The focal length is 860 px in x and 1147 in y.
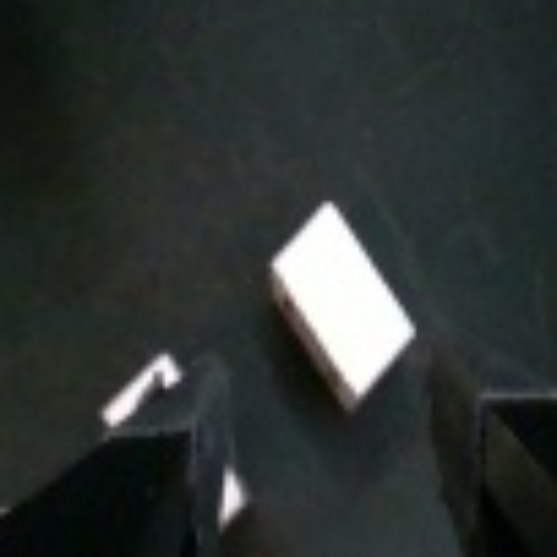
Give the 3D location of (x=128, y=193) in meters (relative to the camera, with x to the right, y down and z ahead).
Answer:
(-0.047, -0.020, 0.271)

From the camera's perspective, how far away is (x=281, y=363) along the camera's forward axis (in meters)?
0.257

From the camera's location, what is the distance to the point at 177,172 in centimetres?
27.1

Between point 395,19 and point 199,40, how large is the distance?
6.4 centimetres

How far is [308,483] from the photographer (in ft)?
0.820

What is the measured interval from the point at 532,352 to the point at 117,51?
0.488 feet

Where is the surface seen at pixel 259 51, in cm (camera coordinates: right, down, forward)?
(-0.6, -5.5, 27.7)

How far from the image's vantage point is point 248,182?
10.58 inches

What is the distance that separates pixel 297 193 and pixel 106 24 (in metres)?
0.077

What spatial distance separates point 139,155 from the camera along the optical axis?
0.273 m

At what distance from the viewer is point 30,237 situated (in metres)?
0.270

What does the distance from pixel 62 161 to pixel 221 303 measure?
0.062m

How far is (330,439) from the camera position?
252mm

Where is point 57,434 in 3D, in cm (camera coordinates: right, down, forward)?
(-6.6, 3.5, 25.7)

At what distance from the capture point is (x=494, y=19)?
275 millimetres

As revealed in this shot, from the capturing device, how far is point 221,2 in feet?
0.921

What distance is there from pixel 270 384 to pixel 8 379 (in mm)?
80

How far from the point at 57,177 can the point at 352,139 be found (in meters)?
0.094
